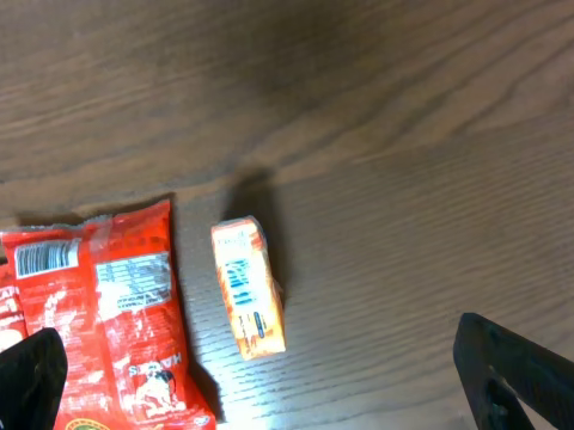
tcp to the point seen at <249, 287> along the approach axis, how far 0.101 meters
Which way, and how far, should the hand shift sideways to be centered on the barcode seen at <48, 256>? left 0.124 meters
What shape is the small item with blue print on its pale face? A long, narrow rectangle
how far left or right do the fingers have to go to be in line with the red packet seen at <105, 321> left 0.087 meters
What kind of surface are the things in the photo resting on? They are resting on a brown surface with a visible wood grain.
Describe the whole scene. A shiny red-orange packet with white labels lies at the left of a brown wood-grain surface, with part of something similar at the photo's edge. To its right is a small, narrow item with a pale face, blue print and some orange. Dark gripper fingers show at the lower left and lower right, and much of the surface is empty.
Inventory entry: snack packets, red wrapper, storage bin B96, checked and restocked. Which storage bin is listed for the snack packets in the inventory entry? Bin B96
